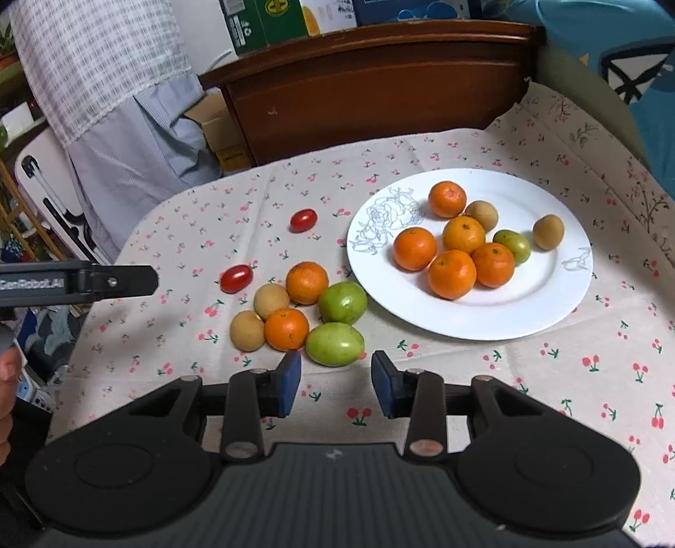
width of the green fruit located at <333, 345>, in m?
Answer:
~0.04m
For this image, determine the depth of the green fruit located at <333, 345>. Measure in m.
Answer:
~0.18m
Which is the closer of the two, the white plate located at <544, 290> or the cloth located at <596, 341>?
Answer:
the cloth
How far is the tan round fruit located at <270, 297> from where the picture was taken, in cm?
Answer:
~22cm
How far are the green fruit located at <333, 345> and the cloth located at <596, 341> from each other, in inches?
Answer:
~7in
